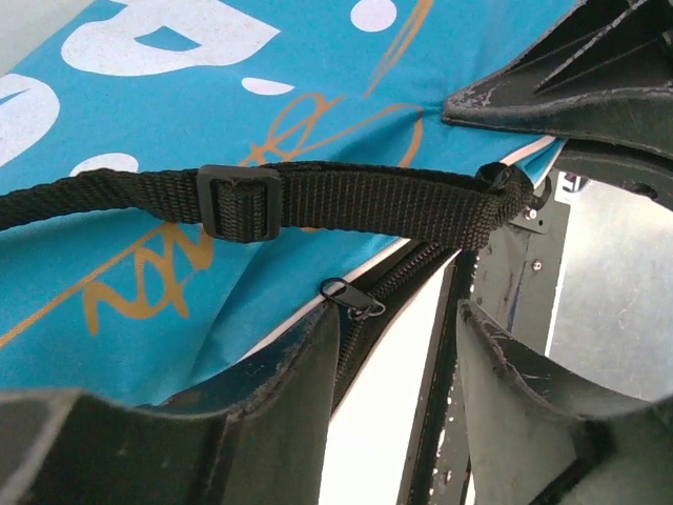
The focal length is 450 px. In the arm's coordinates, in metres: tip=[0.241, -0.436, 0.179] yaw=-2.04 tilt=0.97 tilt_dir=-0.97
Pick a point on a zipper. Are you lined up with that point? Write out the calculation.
Zipper: at (334, 288)
Where the gripper would land if lowered vertically: (246, 267)
Offset right in the picture ≈ -0.018 m (measured parallel to the ground, though from here the point appears right of the landing spot)
Offset up in the picture ≈ 0.007 m (measured parallel to the ground, though from here the point appears below the landing spot)
Picture right, in the arm's axes = (cos(yaw), sin(yaw)) = (cos(-2.04), sin(-2.04)) = (-0.452, -0.892)
Picture up, in the arm's axes = (-sin(yaw), cos(yaw)) = (0.892, -0.452)
Move = offset right * picture right + offset up * picture up = -0.018 * (-0.452, -0.892) + 0.007 * (0.892, -0.452) = (0.014, 0.013) m
New position = tip + move = (0.241, -0.436) + (0.014, 0.013) = (0.255, -0.423) m
Length of the move = sqrt(0.014^2 + 0.013^2) = 0.019 m
Lined up (within 0.02 m)? 0.019 < 0.02, so yes
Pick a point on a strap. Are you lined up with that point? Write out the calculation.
Strap: at (427, 205)
Where the gripper would land if lowered vertically: (246, 267)
Offset right in the picture ≈ -0.004 m
Offset up in the picture ≈ 0.033 m
Picture right, in the arm's axes = (cos(yaw), sin(yaw)) = (cos(-2.04), sin(-2.04)) = (-0.452, -0.892)
Picture up, in the arm's axes = (-sin(yaw), cos(yaw)) = (0.892, -0.452)
Move = offset right * picture right + offset up * picture up = -0.004 * (-0.452, -0.892) + 0.033 * (0.892, -0.452) = (0.031, -0.011) m
New position = tip + move = (0.241, -0.436) + (0.031, -0.011) = (0.272, -0.447) m
Length of the move = sqrt(0.031^2 + (-0.011)^2) = 0.033 m
Lined up (within 0.02 m)? 0.033 >= 0.02, so no
